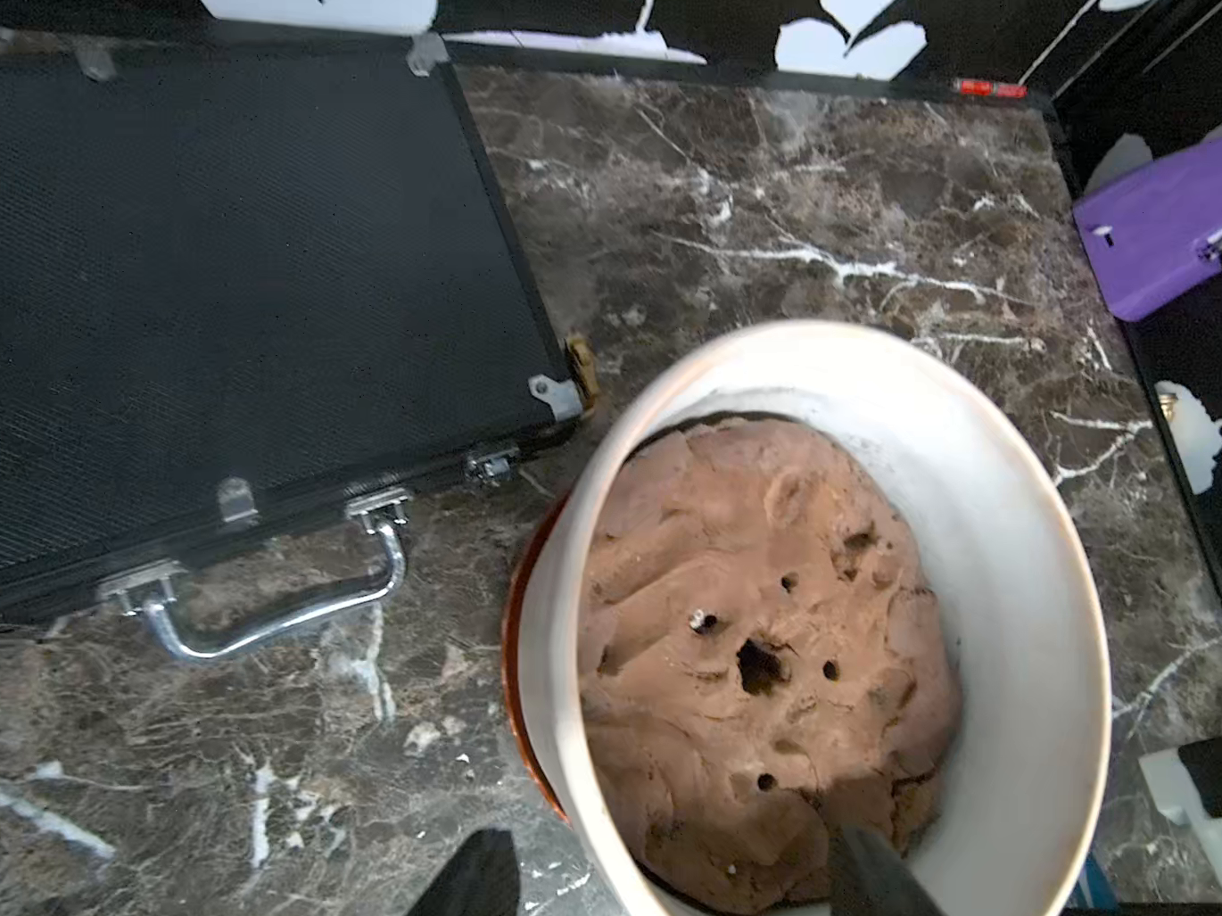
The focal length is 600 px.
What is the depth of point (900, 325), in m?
0.450
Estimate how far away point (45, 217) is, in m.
0.237
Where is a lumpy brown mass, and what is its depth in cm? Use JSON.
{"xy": [766, 677], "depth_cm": 23.9}
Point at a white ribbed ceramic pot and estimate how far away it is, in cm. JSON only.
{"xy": [938, 447], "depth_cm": 24.4}
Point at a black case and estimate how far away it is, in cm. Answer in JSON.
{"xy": [177, 279], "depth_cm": 24.8}
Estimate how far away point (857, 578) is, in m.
0.254
